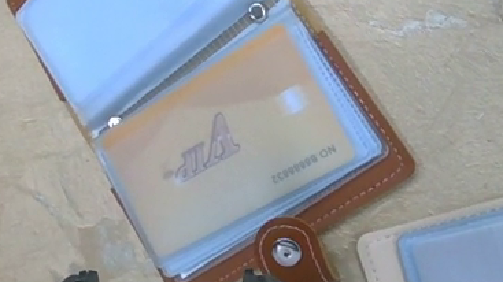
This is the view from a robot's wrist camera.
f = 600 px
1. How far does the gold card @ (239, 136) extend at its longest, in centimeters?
8.8 cm
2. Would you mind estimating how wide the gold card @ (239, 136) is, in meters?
0.055 m
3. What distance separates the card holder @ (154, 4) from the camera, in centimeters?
22.7 cm
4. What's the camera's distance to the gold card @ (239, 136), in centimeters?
21.8 cm
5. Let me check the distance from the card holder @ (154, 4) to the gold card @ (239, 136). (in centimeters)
6.0 cm
